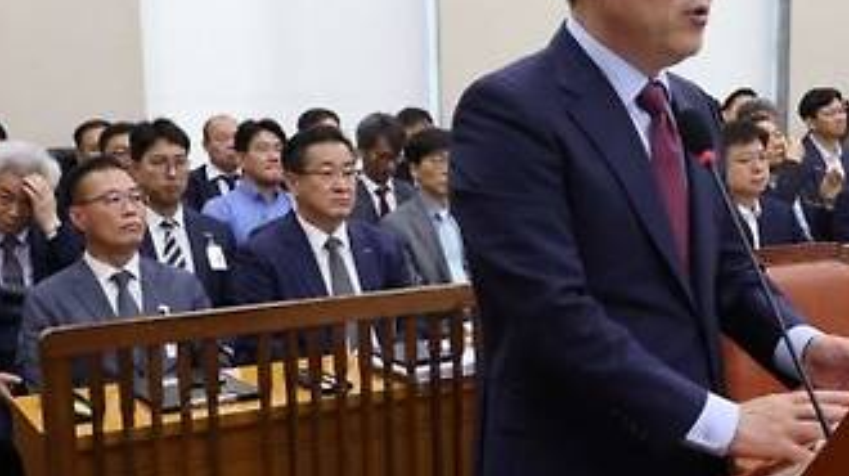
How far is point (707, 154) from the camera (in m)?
1.295
